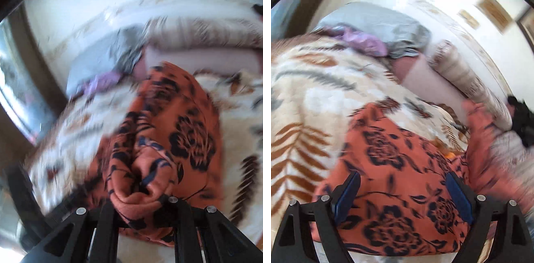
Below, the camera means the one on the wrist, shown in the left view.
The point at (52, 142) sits 509mm from the camera.
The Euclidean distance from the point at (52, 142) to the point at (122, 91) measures 424mm.
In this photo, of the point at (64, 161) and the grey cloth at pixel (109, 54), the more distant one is the grey cloth at pixel (109, 54).
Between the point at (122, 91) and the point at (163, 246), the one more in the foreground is the point at (163, 246).
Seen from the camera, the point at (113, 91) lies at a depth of 633mm.
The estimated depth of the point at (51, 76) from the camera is 968mm.
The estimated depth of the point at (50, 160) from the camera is 416mm.
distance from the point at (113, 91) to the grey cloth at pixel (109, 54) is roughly 237mm
